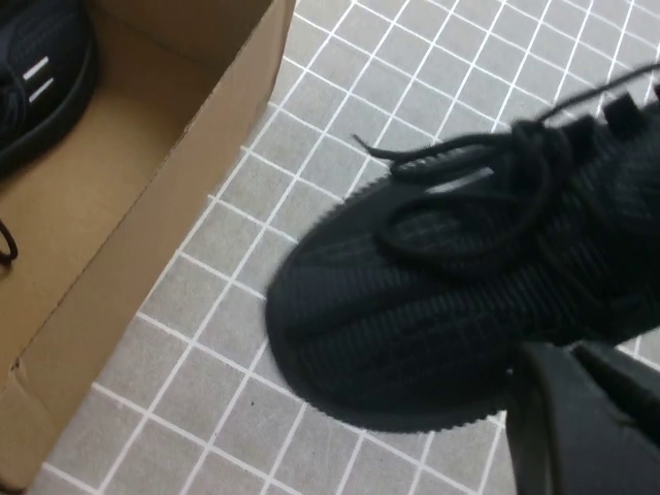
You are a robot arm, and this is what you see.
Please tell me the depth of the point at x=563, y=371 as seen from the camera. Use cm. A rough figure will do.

About 10 cm

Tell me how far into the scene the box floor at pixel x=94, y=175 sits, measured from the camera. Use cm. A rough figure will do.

About 41 cm

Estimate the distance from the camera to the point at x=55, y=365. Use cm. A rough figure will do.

About 27 cm

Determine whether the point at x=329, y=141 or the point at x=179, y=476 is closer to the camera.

The point at x=179, y=476

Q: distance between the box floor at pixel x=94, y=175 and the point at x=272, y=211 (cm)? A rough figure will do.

About 12 cm

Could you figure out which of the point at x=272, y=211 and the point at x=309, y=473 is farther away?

The point at x=272, y=211

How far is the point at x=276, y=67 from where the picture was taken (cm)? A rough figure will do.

About 44 cm

